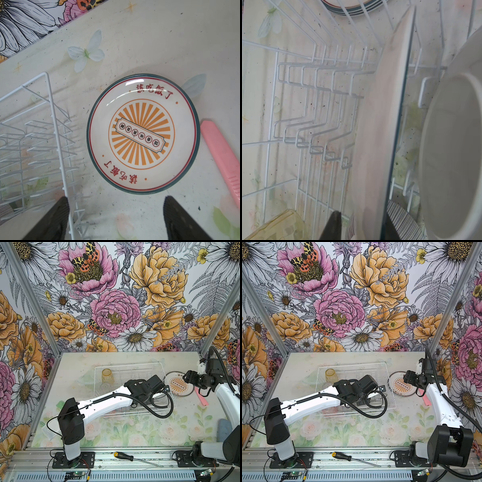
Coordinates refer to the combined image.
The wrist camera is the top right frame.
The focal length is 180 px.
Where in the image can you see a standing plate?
(377, 145)

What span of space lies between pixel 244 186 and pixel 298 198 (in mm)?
211

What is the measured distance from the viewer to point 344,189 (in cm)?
31.3

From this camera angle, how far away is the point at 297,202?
1.240 feet

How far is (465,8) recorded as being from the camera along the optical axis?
8.38 inches

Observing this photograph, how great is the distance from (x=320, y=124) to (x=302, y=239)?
193 mm

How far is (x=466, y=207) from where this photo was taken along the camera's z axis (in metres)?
0.097

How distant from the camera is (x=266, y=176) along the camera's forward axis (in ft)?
1.357

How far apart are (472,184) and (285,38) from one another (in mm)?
393

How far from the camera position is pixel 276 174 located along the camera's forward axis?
40.8 cm

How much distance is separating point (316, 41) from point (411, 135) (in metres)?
0.227

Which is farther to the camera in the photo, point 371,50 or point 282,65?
point 282,65

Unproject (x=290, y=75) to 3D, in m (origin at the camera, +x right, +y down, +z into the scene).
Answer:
(-0.146, -0.085, 0.367)

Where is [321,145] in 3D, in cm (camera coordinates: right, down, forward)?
(-7.5, 4.4, 33.5)

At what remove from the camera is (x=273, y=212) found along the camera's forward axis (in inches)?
16.65

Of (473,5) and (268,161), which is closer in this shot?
(473,5)

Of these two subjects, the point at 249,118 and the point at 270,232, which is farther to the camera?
the point at 249,118

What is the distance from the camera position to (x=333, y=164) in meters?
0.323
